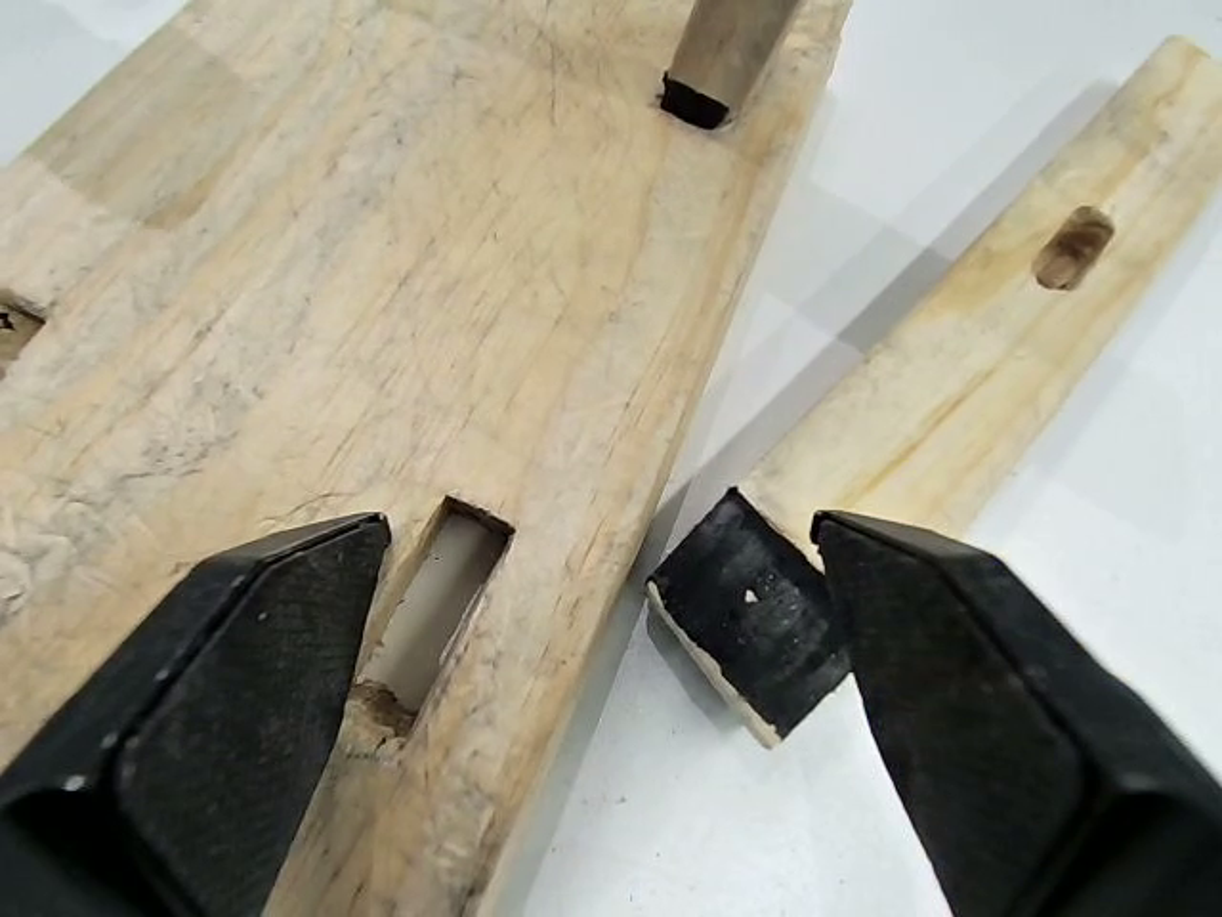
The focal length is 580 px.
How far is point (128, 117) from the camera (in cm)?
12.5
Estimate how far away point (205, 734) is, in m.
0.058
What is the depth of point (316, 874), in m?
0.080
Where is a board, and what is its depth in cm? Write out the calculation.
Location: (913, 440)
Opposite edges: (904, 321), (1030, 440)
Span in pixels = √((1030 − 904)² + (440 − 321)²) = 173 px
Real span ≈ 3.3 cm
Distance from the camera = focal length × real span / span in pixels = 580 × 3.3 / 173 = 11.1 cm
